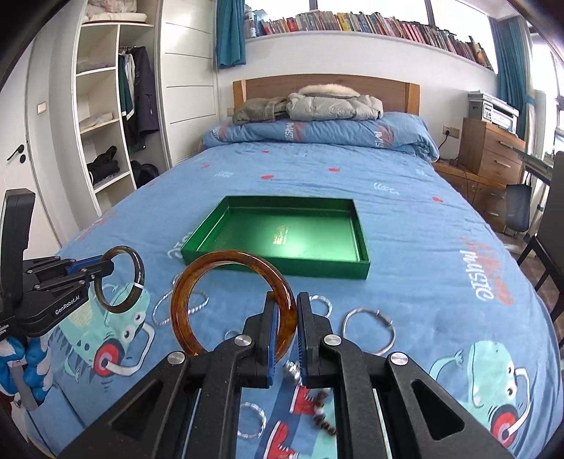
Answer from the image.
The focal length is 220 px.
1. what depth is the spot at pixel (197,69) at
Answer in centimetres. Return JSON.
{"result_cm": 131.1}
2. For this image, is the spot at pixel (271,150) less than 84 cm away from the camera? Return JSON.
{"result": false}
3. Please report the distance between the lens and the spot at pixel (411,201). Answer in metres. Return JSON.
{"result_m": 0.549}
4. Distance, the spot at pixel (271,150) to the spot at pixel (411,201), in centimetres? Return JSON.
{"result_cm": 77.0}
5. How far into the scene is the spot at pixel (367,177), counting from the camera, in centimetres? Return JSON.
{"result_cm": 70.7}
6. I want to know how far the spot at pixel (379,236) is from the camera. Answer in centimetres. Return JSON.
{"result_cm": 40.6}
